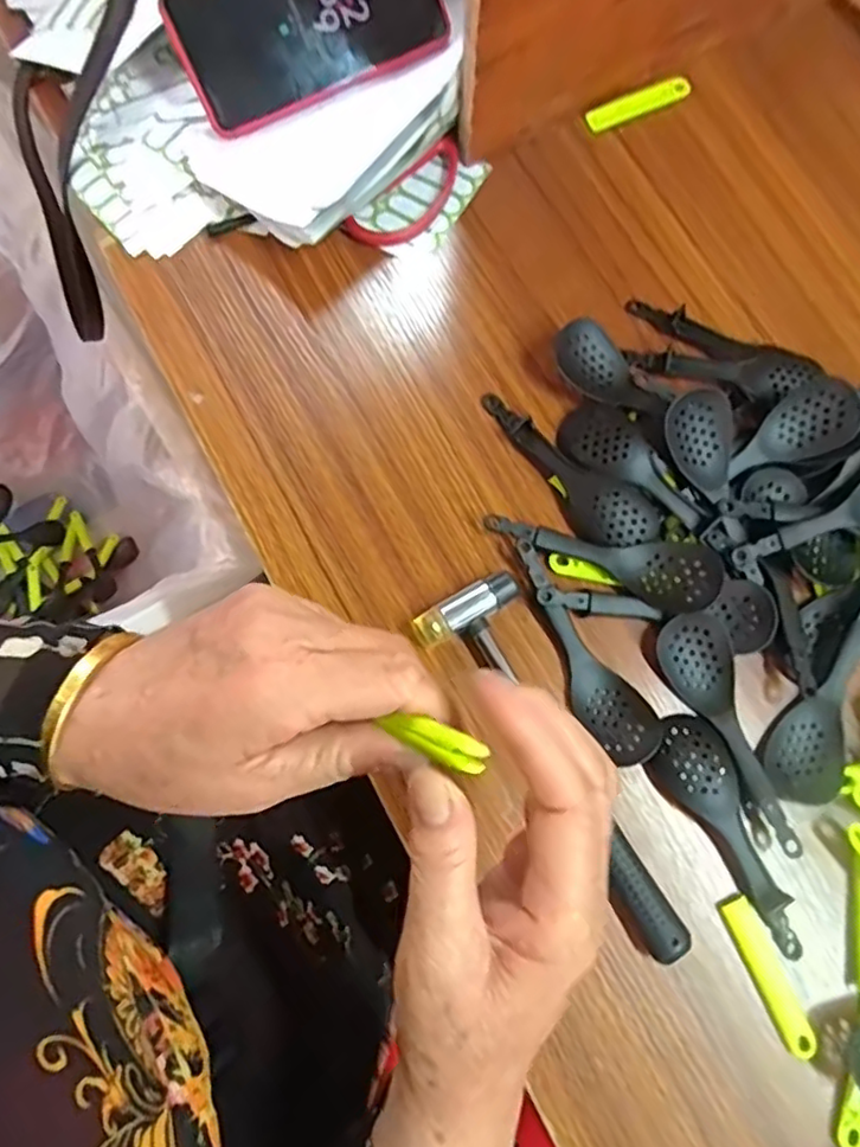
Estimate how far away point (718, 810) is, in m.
0.352
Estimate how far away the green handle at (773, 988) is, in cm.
35.1
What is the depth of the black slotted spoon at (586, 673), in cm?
37.6
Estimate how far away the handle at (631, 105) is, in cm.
47.6
